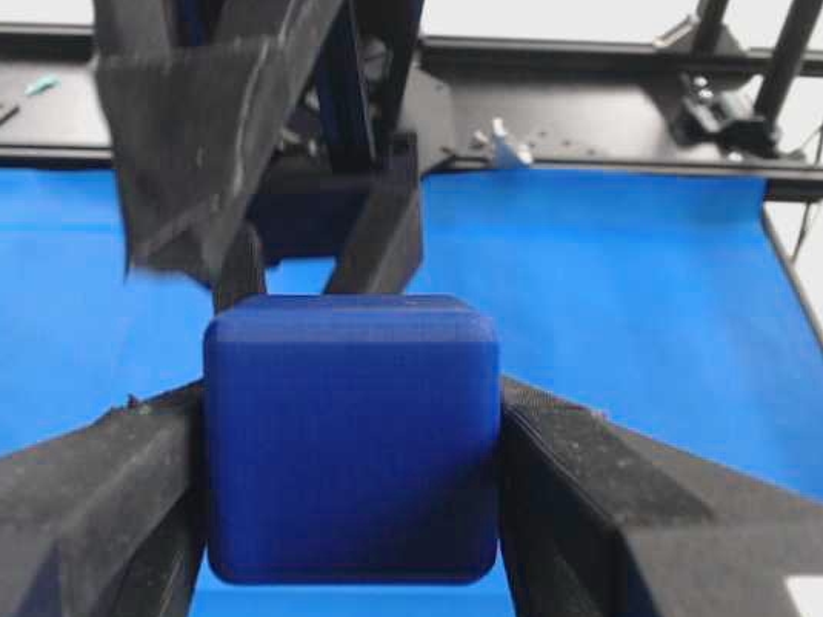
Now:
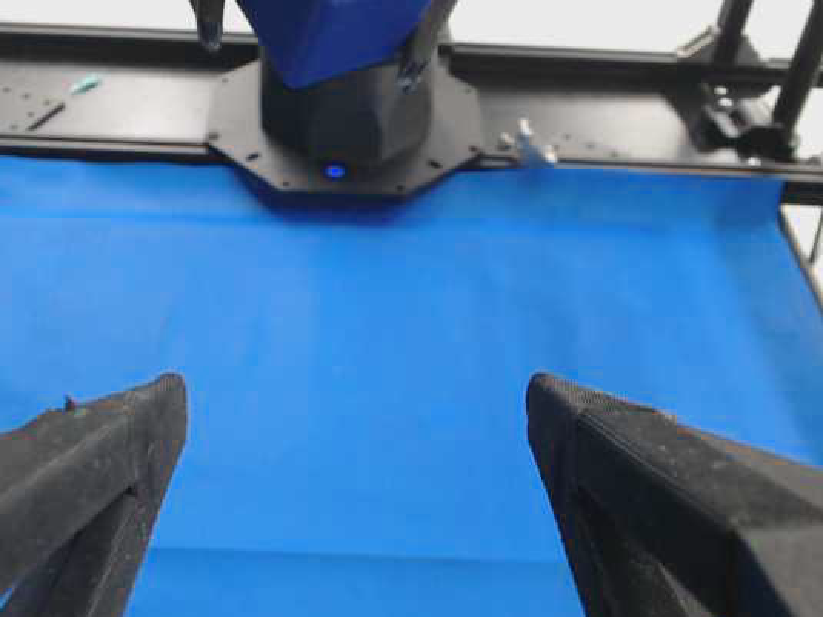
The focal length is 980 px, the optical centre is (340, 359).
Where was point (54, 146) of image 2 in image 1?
[7, 154]
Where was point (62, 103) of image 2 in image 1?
[16, 107]
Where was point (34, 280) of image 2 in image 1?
out of view
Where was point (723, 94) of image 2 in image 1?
[703, 85]
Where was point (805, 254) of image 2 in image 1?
[788, 255]
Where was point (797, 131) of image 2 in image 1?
[779, 123]
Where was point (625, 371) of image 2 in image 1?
[603, 386]
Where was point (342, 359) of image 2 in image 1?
hidden
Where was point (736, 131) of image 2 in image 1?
[716, 125]
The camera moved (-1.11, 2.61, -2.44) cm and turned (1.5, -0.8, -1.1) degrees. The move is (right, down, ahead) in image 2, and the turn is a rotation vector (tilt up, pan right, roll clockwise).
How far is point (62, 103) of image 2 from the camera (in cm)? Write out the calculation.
Same point in image 1: (16, 107)
Lens distortion: small
Without the rotation = (16, 107) rotated by (-1.5, 0.8, 1.1) degrees = (38, 129)
Disparity in y = 129 − 103 = 26 px
Pixels from centre = 129 − 359 = -230 px
Depth = (focal length × move down − pixels from centre × move ahead) / disparity = (980 × 2.61 − (-230) × (-2.44)) / 26 = (2557.8 − 561.2) / 26 = 1996.6 / 26 = 76.8 cm
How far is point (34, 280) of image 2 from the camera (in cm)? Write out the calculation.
Same point in image 1: out of view, so can't triangulate
Estimated depth ≈ 61.9 cm
